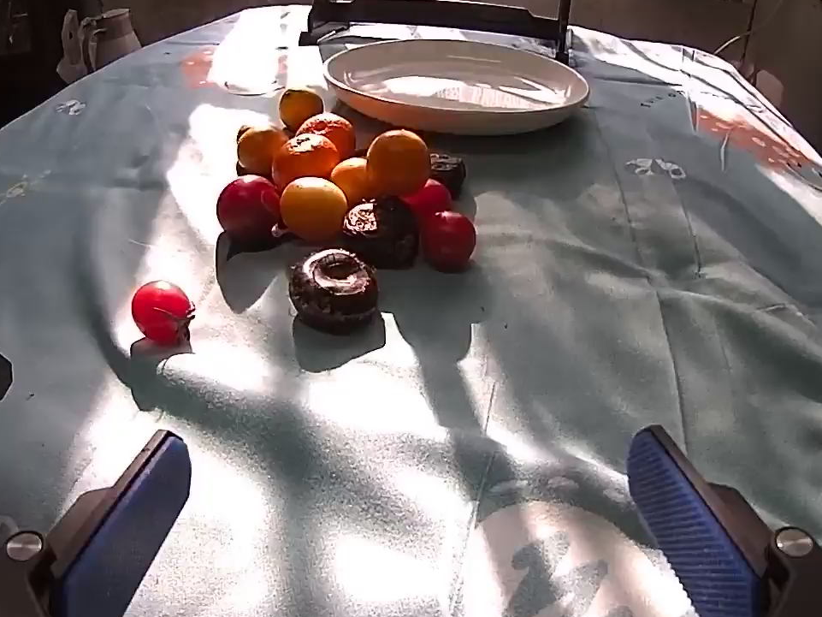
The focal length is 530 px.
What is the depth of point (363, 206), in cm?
29.8
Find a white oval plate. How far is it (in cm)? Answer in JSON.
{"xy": [420, 86], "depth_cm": 51.5}
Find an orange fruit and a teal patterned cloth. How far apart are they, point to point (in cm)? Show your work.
Orange fruit: pixel (316, 204), depth ≈ 29.5 cm
Teal patterned cloth: pixel (406, 584), depth ≈ 14.1 cm
Difference across the image ≈ 14.6 cm
Depth difference = 29.5 - 14.1 = 15.4 cm
Straight-line distance = sqrt(difference across the image^2 + depth difference^2) = sqrt(14.6^2 + 15.4^2) = 21.2 cm
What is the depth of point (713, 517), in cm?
7.3
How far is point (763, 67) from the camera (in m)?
1.039
